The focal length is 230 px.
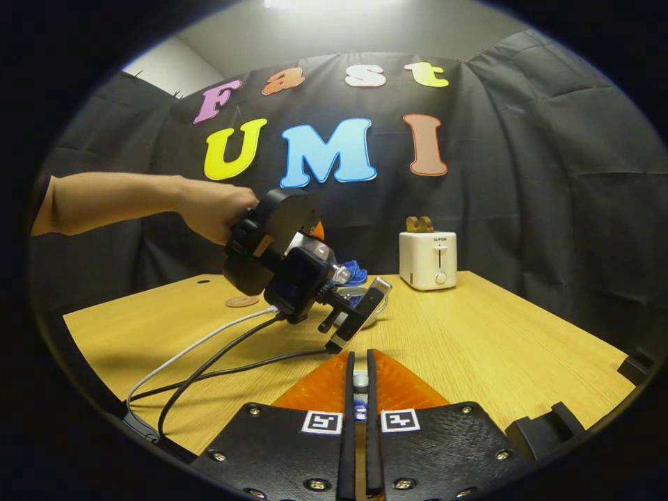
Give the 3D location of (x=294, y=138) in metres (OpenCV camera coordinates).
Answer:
(-0.162, -0.487, 0.752)

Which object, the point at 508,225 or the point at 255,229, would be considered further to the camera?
the point at 508,225

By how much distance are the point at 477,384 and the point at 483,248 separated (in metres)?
0.67

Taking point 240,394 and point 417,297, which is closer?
point 240,394

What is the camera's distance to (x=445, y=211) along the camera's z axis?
2.350 feet

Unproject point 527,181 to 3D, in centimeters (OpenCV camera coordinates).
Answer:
(65.2, -28.2, 51.0)

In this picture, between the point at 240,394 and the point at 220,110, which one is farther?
the point at 220,110

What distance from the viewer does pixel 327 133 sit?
0.74m

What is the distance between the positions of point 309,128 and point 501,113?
0.80 metres

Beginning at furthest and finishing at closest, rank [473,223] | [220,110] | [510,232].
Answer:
[220,110], [473,223], [510,232]

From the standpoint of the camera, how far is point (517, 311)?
0.998 ft

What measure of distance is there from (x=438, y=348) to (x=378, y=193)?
24.05 inches

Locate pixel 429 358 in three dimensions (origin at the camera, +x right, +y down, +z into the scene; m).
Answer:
(0.117, 0.156, 0.231)

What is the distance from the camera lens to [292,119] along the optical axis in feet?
2.47

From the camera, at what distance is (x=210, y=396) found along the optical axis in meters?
0.16

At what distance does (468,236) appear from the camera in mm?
707

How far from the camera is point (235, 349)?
27.8cm

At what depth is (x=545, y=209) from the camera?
0.46m

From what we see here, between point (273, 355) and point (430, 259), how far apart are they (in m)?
0.42

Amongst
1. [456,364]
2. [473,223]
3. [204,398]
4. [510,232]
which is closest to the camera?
[204,398]

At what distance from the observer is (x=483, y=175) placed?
645 millimetres

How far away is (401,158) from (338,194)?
274mm

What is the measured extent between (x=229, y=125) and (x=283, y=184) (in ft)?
1.59
